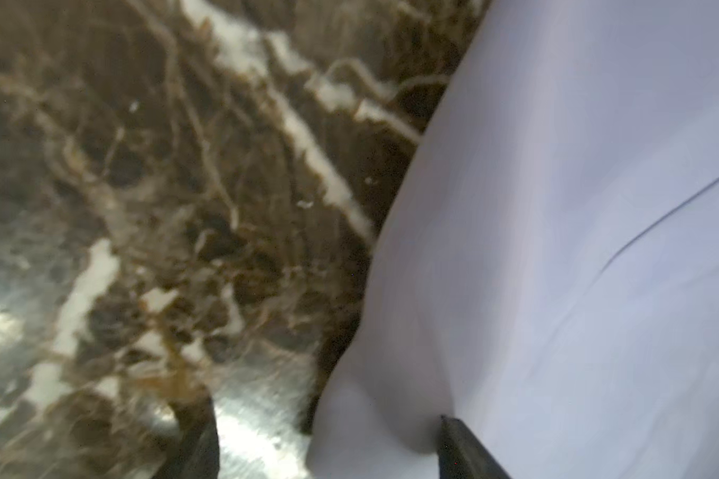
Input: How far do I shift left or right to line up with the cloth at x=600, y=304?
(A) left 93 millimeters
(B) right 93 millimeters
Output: (B) right 93 millimeters
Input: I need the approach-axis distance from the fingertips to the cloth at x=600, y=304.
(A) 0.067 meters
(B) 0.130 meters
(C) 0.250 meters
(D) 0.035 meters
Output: (D) 0.035 meters
